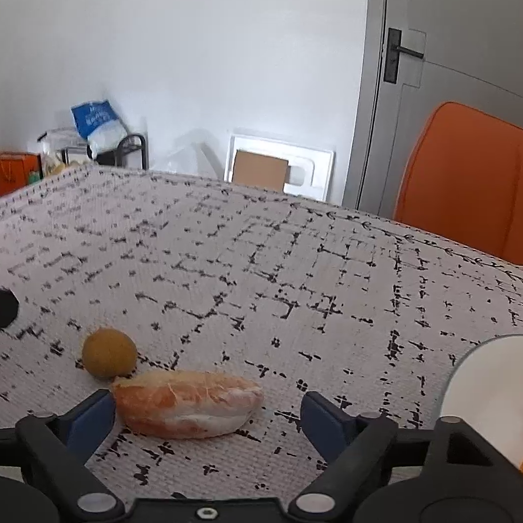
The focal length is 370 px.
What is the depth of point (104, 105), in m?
1.683
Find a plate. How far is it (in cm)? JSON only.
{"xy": [506, 377], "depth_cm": 14.6}
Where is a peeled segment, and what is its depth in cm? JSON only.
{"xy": [189, 409], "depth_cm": 15.0}
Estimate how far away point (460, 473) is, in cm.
5.6
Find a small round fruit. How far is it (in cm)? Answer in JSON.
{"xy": [109, 353], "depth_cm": 17.5}
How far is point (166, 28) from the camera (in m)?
1.371
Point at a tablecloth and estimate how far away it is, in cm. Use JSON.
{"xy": [247, 257], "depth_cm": 27.6}
